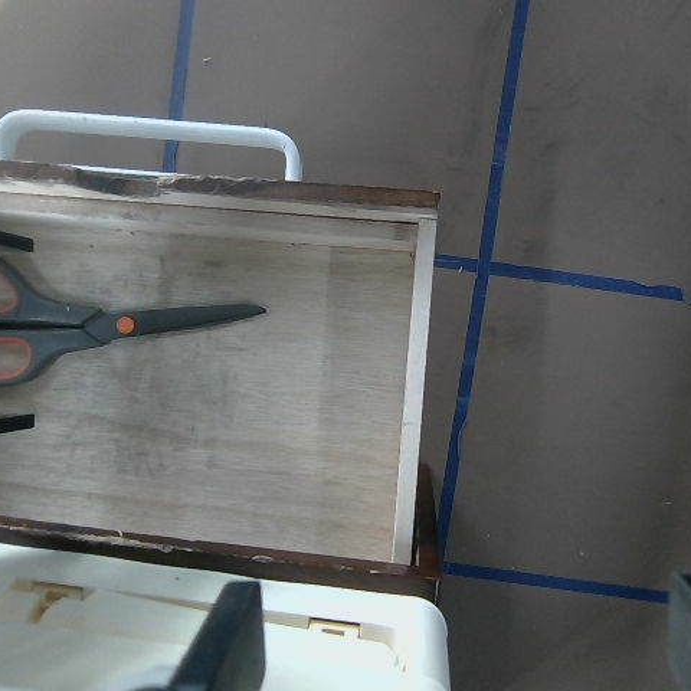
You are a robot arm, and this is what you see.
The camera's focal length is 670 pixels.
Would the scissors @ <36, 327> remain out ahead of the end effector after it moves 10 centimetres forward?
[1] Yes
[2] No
[1]
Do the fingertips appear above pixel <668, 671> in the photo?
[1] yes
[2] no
[1]
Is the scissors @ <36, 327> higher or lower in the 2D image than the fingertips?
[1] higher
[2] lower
[1]
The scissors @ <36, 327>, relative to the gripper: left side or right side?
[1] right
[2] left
[2]
